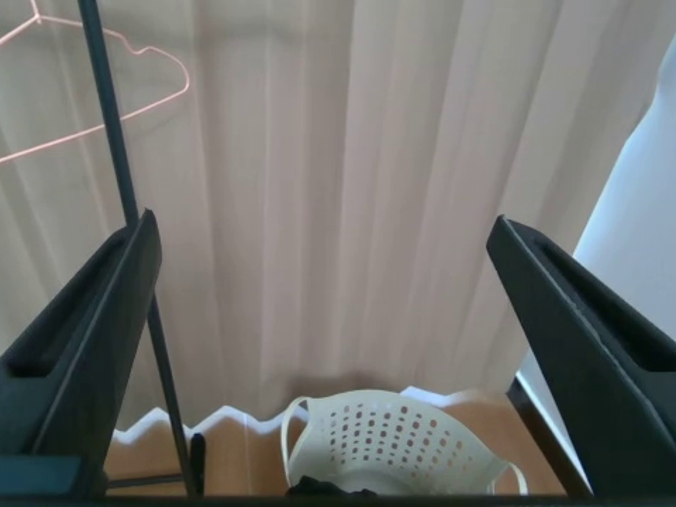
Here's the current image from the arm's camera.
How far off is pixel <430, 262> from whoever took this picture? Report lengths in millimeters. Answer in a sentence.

Pixel <430, 262> appears at a camera distance of 1120mm.

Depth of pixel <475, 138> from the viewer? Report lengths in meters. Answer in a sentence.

Pixel <475, 138> appears at a camera distance of 0.93m.

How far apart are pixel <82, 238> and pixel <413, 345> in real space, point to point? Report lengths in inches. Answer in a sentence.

The 3D distance between pixel <82, 238> and pixel <413, 345> comes to 36in.

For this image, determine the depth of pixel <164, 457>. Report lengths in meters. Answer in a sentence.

The estimated depth of pixel <164, 457> from the camera is 1.24m.

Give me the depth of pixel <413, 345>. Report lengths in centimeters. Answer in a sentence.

Pixel <413, 345> has a depth from the camera of 133cm.

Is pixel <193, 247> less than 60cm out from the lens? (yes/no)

no

